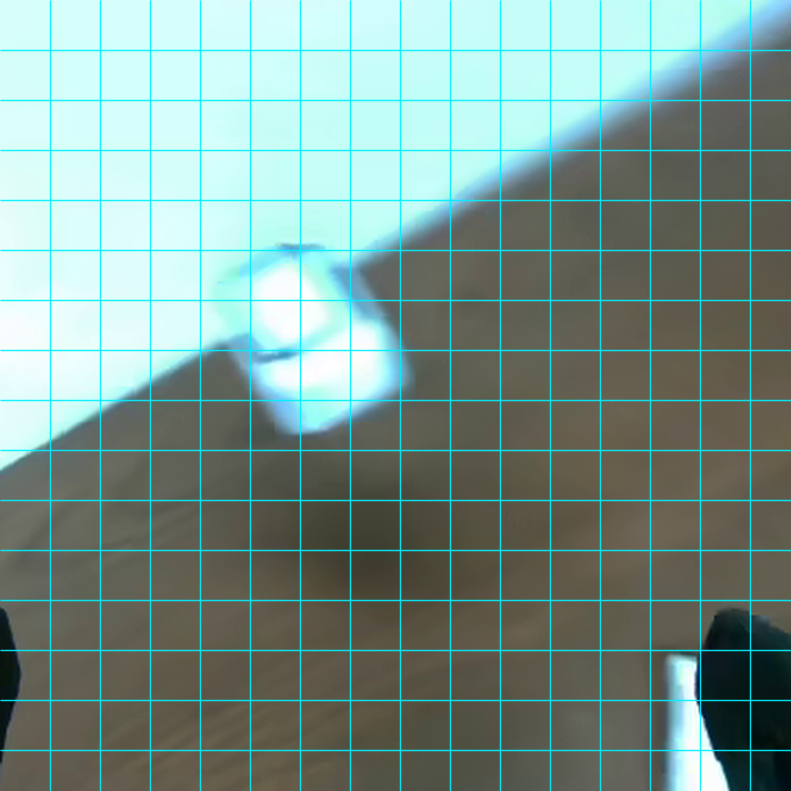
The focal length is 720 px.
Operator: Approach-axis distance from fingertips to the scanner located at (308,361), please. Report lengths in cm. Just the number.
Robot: 38.6
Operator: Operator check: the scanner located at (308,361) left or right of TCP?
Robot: left
